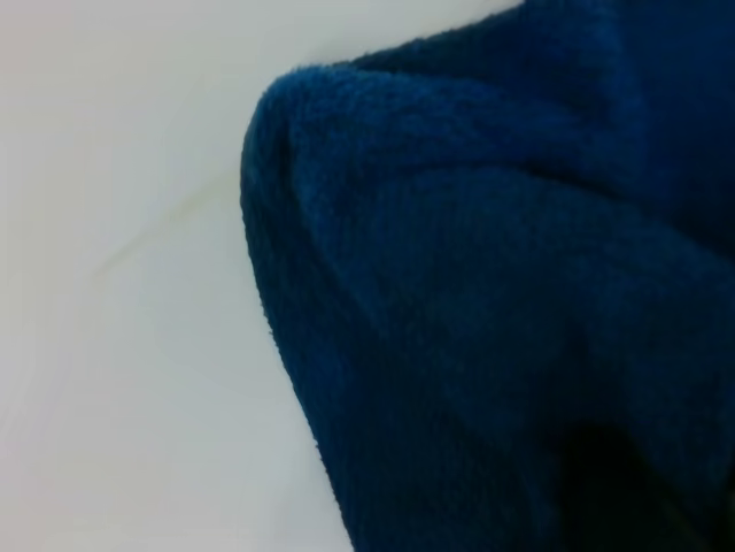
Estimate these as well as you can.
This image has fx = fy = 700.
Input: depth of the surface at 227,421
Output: 14.5 cm
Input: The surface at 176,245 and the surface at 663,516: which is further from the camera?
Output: The surface at 176,245
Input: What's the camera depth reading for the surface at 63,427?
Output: 15.1 cm
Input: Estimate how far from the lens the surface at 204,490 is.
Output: 14.7 cm
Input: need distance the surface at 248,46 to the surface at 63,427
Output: 8.9 cm
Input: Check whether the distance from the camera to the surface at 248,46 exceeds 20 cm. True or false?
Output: False
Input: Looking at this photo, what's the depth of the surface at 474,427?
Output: 13.1 cm
